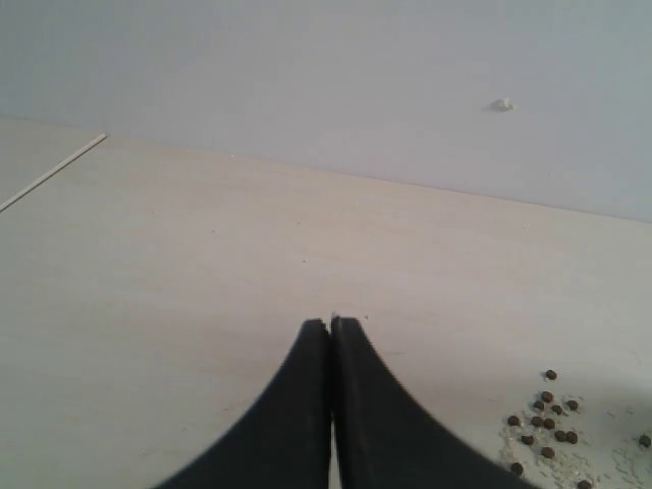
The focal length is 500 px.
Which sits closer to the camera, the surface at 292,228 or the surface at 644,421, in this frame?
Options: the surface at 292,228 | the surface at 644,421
the surface at 644,421
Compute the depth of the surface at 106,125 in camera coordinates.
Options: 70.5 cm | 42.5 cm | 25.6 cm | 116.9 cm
70.5 cm
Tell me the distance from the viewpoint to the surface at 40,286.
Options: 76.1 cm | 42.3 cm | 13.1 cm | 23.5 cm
42.3 cm
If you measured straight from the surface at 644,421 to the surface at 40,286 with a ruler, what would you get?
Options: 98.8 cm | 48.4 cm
48.4 cm
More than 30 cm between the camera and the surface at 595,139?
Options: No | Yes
Yes
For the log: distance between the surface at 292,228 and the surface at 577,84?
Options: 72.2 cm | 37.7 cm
37.7 cm
